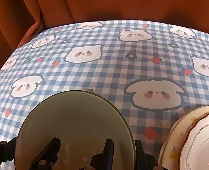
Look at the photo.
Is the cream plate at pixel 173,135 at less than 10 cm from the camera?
no
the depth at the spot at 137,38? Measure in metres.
It's roughly 0.377 m from the lens.
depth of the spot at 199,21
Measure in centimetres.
Roughly 36.7 cm from the viewpoint.
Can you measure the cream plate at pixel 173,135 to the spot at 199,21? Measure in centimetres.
Straight line: 46.3 cm.
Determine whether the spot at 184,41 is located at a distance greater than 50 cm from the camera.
no
